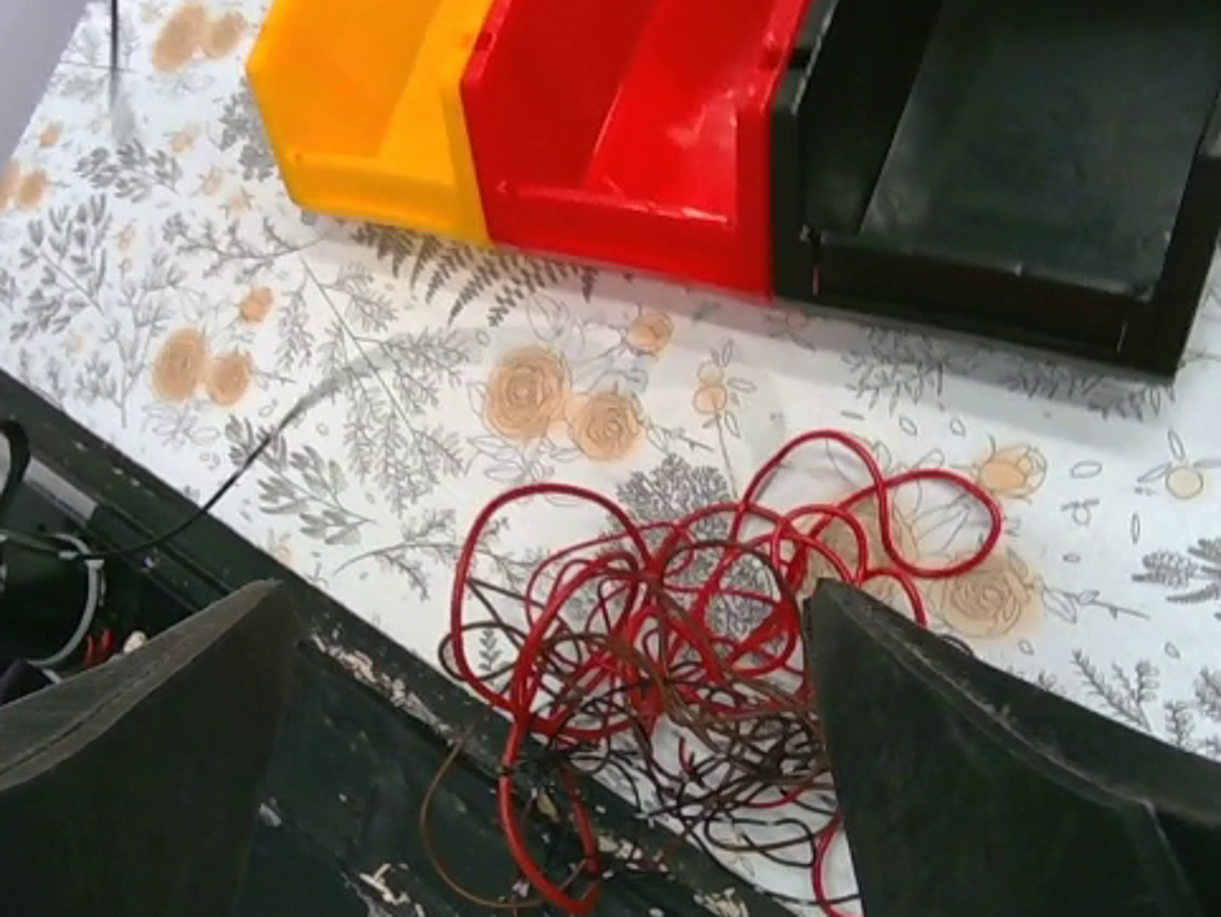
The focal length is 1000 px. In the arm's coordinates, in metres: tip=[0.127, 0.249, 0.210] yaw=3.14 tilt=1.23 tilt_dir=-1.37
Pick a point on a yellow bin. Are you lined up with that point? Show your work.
Yellow bin: at (363, 49)
Where the gripper would land if lowered vertically: (861, 703)
Error right in the picture ≈ -0.187 m
Error up in the picture ≈ 0.296 m
Picture right, in the arm's axes = (cos(yaw), sin(yaw)) = (cos(3.14), sin(3.14)) = (-1.000, 0.002)
Picture up, in the arm's axes = (-sin(yaw), cos(yaw)) = (-0.002, -1.000)
Move = error right × picture right + error up × picture up = -0.187 × (-1.000, 0.002) + 0.296 × (-0.002, -1.000) = (0.186, -0.296) m
New position = tip + move = (0.127, 0.249) + (0.186, -0.296) = (0.313, -0.047) m
Distance to move = √(0.186² + (-0.296)²) = 0.350 m
Lined up (within 0.02 m)? 0.350 ≥ 0.02, so no
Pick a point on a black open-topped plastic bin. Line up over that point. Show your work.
Black open-topped plastic bin: at (1032, 89)
Where the gripper would land if lowered vertically: (861, 703)
Error right in the picture ≈ 0.076 m
Error up in the picture ≈ 0.197 m
Picture right, in the arm's axes = (cos(yaw), sin(yaw)) = (cos(3.14), sin(3.14)) = (-1.000, 0.002)
Picture up, in the arm's axes = (-sin(yaw), cos(yaw)) = (-0.002, -1.000)
Move = error right × picture right + error up × picture up = 0.076 × (-1.000, 0.002) + 0.197 × (-0.002, -1.000) = (-0.076, -0.197) m
New position = tip + move = (0.127, 0.249) + (-0.076, -0.197) = (0.051, 0.052) m
Distance to move = √((-0.076)² + (-0.197)²) = 0.211 m
Already lined up (within 0.02 m)? 0.211 ≥ 0.02, so no
